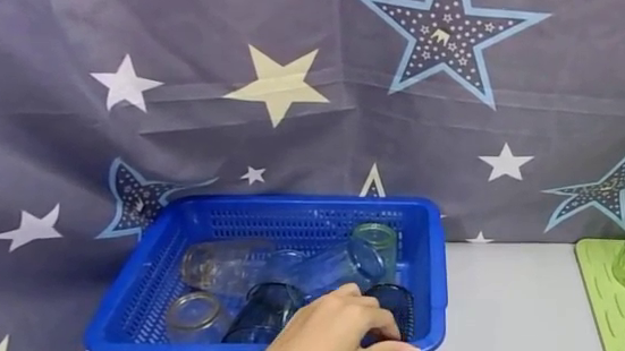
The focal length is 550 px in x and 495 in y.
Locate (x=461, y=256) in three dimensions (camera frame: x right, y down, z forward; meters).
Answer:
(0.212, 0.130, 0.767)

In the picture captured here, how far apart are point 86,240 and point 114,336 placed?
111mm

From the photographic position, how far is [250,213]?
2.540 ft

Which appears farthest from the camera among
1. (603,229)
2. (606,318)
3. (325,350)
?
(603,229)

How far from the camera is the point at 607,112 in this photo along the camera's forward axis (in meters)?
0.566

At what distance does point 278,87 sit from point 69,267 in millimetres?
293

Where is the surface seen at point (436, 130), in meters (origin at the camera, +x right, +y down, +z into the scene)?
(0.147, -0.060, 0.649)

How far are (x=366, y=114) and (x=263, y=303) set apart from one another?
0.274m

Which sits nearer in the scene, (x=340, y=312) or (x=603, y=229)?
(x=340, y=312)

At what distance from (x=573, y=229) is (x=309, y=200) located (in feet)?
1.274

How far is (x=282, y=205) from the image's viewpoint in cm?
76.3

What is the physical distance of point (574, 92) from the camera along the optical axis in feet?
1.826

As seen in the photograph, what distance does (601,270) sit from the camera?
2.277 ft

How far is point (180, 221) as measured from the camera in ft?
2.509

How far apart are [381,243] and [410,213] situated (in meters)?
0.066

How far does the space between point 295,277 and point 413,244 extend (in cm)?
17.0

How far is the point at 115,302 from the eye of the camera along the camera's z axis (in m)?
0.616

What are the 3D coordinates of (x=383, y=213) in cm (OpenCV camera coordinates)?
(9.3, 5.6, 73.5)

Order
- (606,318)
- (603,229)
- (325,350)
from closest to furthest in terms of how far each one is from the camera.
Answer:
(325,350) < (606,318) < (603,229)

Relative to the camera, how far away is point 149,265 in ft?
2.295

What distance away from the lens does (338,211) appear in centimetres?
75.3
